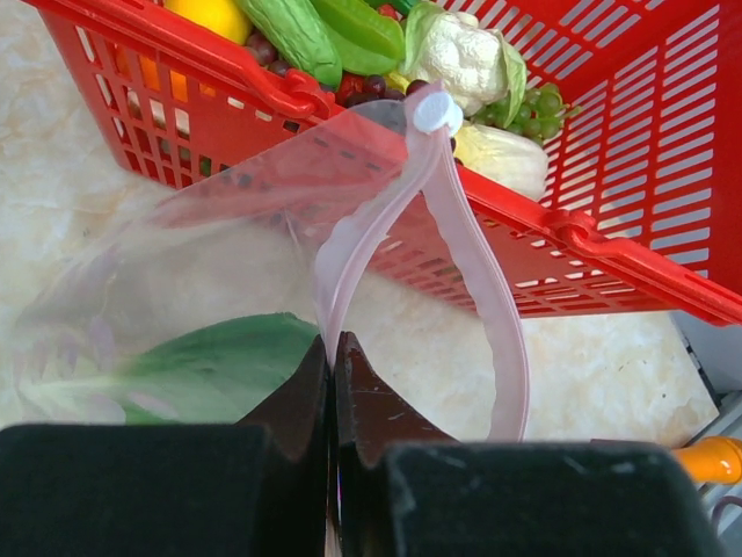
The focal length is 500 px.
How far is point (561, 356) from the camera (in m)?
0.530
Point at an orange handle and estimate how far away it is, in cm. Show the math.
Location: (719, 461)
Edge pixels: (714, 436), (714, 482)
Apparent size = 482 - 436 = 46 px
Physical size: about 4.6 cm
Distance = focal length * physical size / apparent size = 500 * 4.6 / 46 = 50.0 cm
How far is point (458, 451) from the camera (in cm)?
3.3
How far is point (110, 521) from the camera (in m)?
0.030
